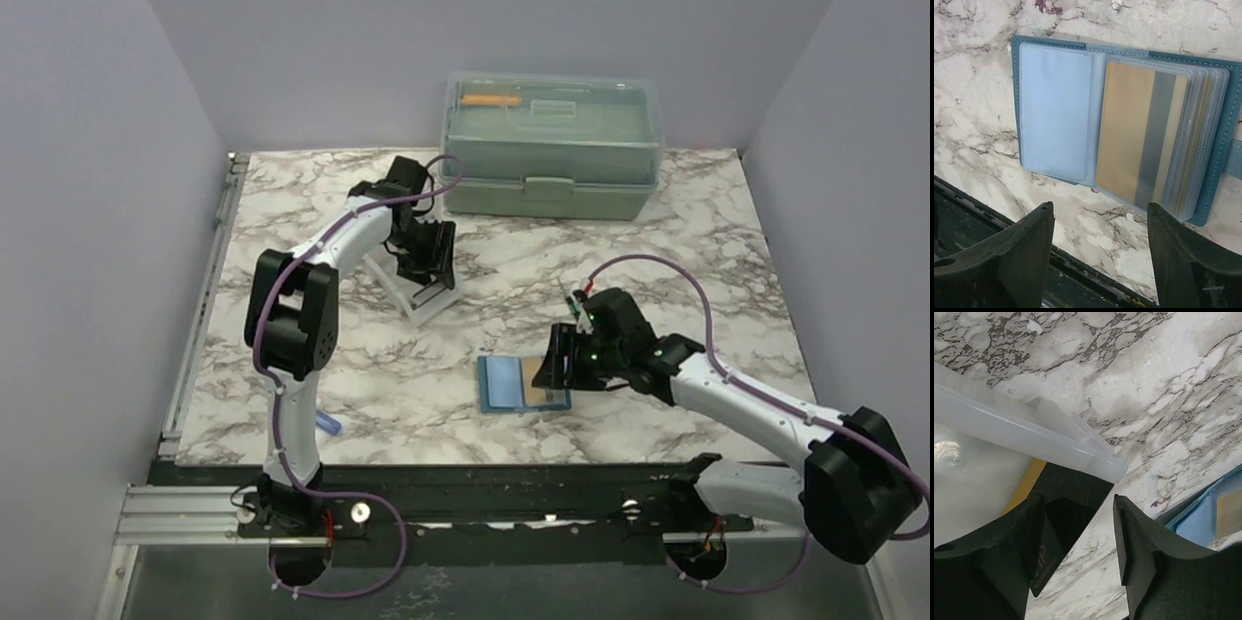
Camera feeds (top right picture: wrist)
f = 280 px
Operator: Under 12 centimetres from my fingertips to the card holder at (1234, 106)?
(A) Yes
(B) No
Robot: (A) Yes
